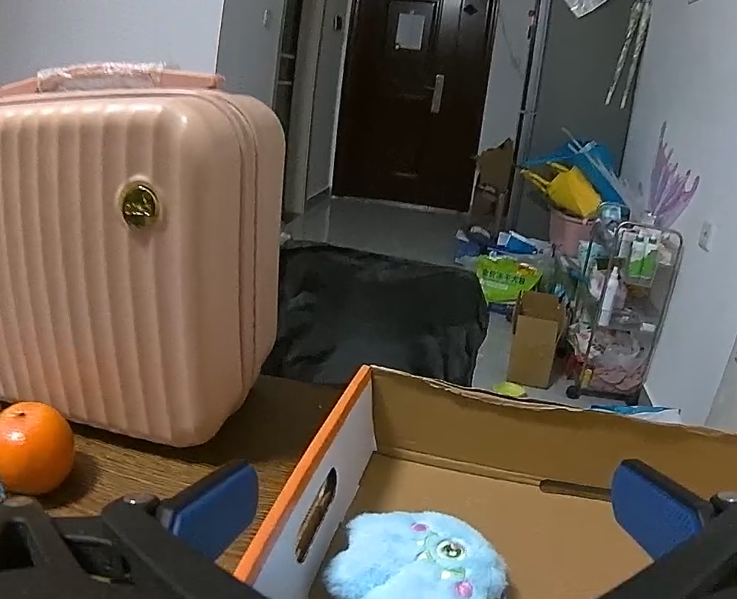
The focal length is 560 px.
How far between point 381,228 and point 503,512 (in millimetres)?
3695

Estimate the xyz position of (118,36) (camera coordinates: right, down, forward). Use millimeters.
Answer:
(-1270, -1301, 2343)

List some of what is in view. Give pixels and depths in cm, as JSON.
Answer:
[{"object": "cardboard box", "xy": [500, 440], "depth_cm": 36.1}]

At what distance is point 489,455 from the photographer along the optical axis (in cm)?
36.7

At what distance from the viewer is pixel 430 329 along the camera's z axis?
113.1 cm

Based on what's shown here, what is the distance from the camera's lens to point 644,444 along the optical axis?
13.09 inches

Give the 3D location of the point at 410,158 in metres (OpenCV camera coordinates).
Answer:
(0.336, -1.178, 4.532)

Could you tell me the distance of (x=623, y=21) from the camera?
2323 millimetres

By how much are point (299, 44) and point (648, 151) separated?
8.261ft

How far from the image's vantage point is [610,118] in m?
2.524

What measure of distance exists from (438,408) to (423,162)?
4353mm

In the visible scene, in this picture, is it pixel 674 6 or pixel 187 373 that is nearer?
pixel 187 373

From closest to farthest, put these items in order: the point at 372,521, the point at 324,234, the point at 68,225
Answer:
the point at 372,521
the point at 68,225
the point at 324,234

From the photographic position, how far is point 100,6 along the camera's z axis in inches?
90.50

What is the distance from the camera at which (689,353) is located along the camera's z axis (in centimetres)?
150.0

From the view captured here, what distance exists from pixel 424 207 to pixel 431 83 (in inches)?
41.57

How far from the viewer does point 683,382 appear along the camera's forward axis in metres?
1.508

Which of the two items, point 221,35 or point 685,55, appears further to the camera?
point 221,35
